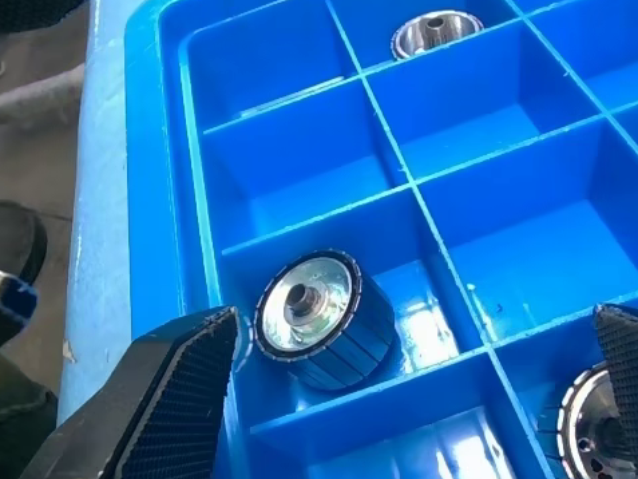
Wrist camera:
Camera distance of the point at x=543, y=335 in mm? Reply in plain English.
It's 110 mm away.
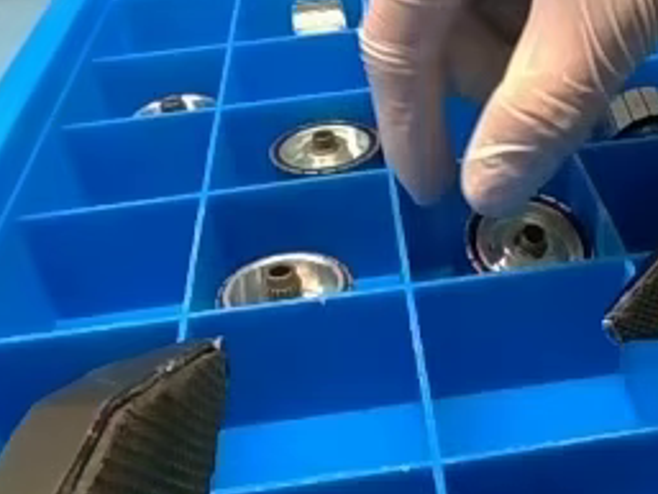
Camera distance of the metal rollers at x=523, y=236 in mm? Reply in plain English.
It's 250 mm away.
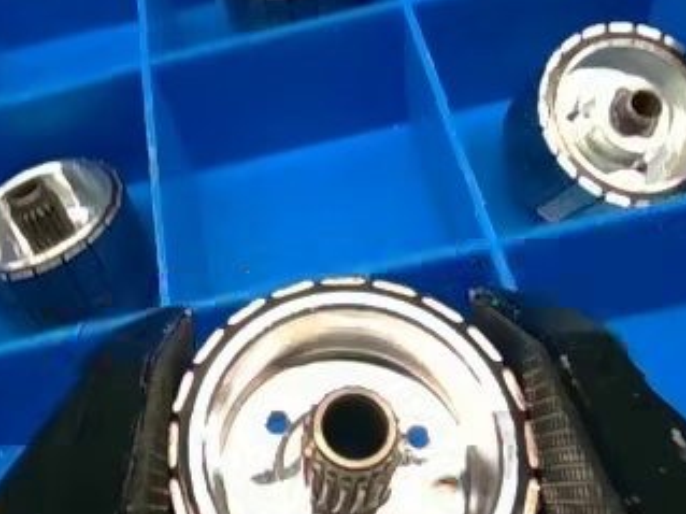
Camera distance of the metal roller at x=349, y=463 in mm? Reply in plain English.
It's 83 mm away.
